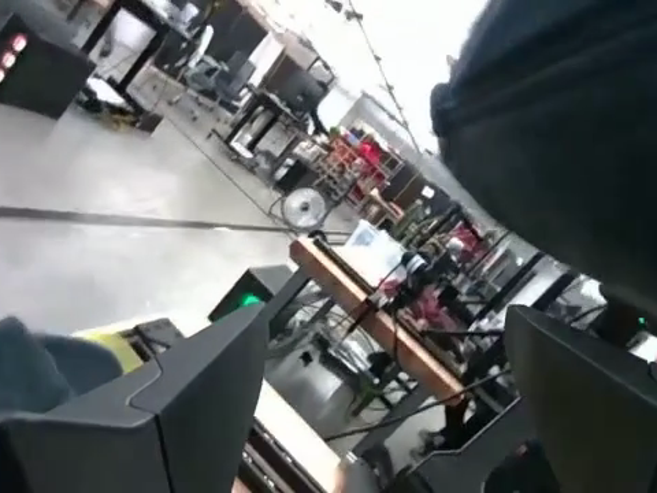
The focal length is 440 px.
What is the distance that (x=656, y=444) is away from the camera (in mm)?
60

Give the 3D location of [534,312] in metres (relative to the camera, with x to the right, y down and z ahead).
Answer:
(0.046, 0.015, 0.096)

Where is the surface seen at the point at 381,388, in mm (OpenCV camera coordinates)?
(335, 893, 2771)

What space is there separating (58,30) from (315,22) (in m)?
2.74

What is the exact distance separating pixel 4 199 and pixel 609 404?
2666 mm

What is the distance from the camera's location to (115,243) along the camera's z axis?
2567 millimetres

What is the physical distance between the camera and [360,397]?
2755 millimetres

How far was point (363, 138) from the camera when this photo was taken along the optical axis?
5.31 m

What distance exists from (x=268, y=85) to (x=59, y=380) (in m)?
5.41

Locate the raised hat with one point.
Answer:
[626, 151]

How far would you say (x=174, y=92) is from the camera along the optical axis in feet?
17.46

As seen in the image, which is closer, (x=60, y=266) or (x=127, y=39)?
(x=60, y=266)

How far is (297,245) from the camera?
1638 millimetres

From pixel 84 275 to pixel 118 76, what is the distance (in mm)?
3047

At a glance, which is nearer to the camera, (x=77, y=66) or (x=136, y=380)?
(x=136, y=380)

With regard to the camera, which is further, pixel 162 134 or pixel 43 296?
pixel 162 134

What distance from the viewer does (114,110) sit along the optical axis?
4049 mm

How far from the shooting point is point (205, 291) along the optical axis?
286.0 centimetres
